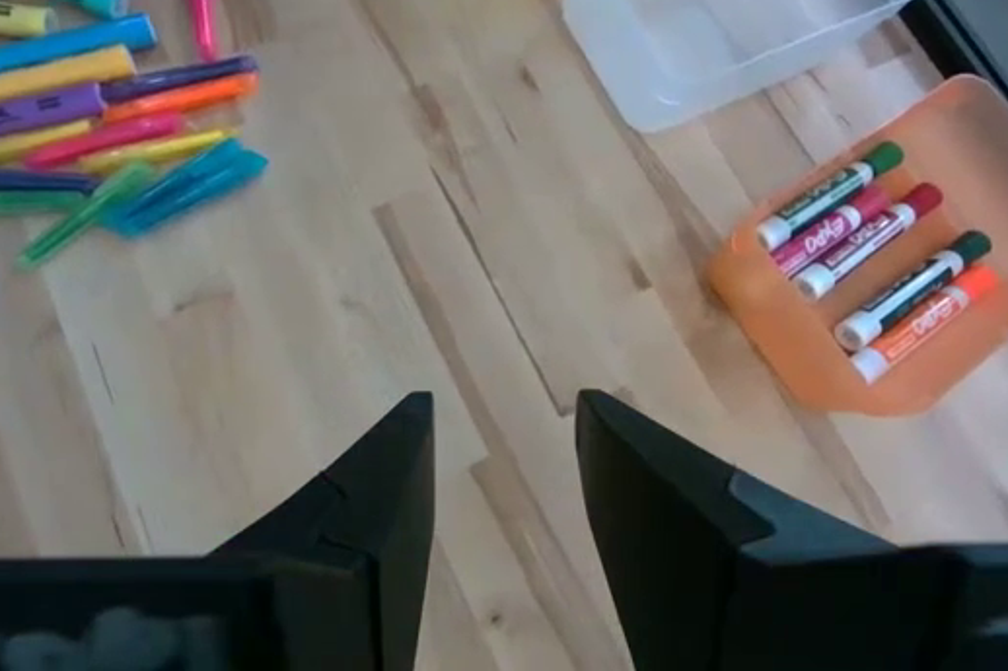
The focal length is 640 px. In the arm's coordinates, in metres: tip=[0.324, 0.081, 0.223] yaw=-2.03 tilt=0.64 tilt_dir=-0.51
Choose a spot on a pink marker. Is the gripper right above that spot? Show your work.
Pink marker: pixel (839, 224)
Where the gripper would land: (459, 473)
Gap right in the picture ≈ 0.226 m
Gap up in the picture ≈ 0.144 m
Picture right, in the arm's axes = (cos(yaw), sin(yaw)) = (cos(-2.03), sin(-2.03)) = (-0.443, -0.896)
Picture up, in the arm's axes = (-sin(yaw), cos(yaw)) = (0.896, -0.443)
Move = gap right × picture right + gap up × picture up = 0.226 × (-0.443, -0.896) + 0.144 × (0.896, -0.443) = (0.029, -0.266) m
Goal = tip + move = (0.324, 0.081) + (0.029, -0.266) = (0.353, -0.185) m
Length of the move = √(0.029² + (-0.266)²) = 0.268 m
Lined up (within 0.02 m)? 0.268 ≥ 0.02, so no
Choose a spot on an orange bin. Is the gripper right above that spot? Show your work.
Orange bin: pixel (977, 154)
Where the gripper would land: (459, 473)
Gap right in the picture ≈ 0.314 m
Gap up in the picture ≈ 0.188 m
Picture right, in the arm's axes = (cos(yaw), sin(yaw)) = (cos(-2.03), sin(-2.03)) = (-0.443, -0.896)
Picture up, in the arm's axes = (-sin(yaw), cos(yaw)) = (0.896, -0.443)
Move = gap right × picture right + gap up × picture up = 0.314 × (-0.443, -0.896) + 0.188 × (0.896, -0.443) = (0.029, -0.365) m
Goal = tip + move = (0.324, 0.081) + (0.029, -0.365) = (0.353, -0.284) m
Length of the move = √(0.029² + (-0.365)²) = 0.366 m
Lined up (within 0.02 m)? 0.366 ≥ 0.02, so no
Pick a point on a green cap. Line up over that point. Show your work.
Green cap: pixel (886, 154)
Where the gripper would land: (459, 473)
Gap right in the picture ≈ 0.266 m
Gap up in the picture ≈ 0.193 m
Picture right, in the arm's axes = (cos(yaw), sin(yaw)) = (cos(-2.03), sin(-2.03)) = (-0.443, -0.896)
Picture up, in the arm's axes = (-sin(yaw), cos(yaw)) = (0.896, -0.443)
Move = gap right × picture right + gap up × picture up = 0.266 × (-0.443, -0.896) + 0.193 × (0.896, -0.443) = (0.055, -0.324) m
Goal = tip + move = (0.324, 0.081) + (0.055, -0.324) = (0.379, -0.243) m
Length of the move = √(0.055² + (-0.324)²) = 0.329 m
Already lined up (within 0.02 m)? 0.329 ≥ 0.02, so no
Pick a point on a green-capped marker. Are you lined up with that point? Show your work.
Green-capped marker: pixel (125, 183)
Where the gripper would land: (459, 473)
Gap right in the picture ≈ -0.186 m
Gap up in the picture ≈ 0.152 m
Picture right, in the arm's axes = (cos(yaw), sin(yaw)) = (cos(-2.03), sin(-2.03)) = (-0.443, -0.896)
Picture up, in the arm's axes = (-sin(yaw), cos(yaw)) = (0.896, -0.443)
Move = gap right × picture right + gap up × picture up = -0.186 × (-0.443, -0.896) + 0.152 × (0.896, -0.443) = (0.219, 0.099) m
Goal = tip + move = (0.324, 0.081) + (0.219, 0.099) = (0.543, 0.180) m
Length of the move = √(0.219² + 0.099²) = 0.240 m
Lined up (within 0.02 m)? 0.240 ≥ 0.02, so no
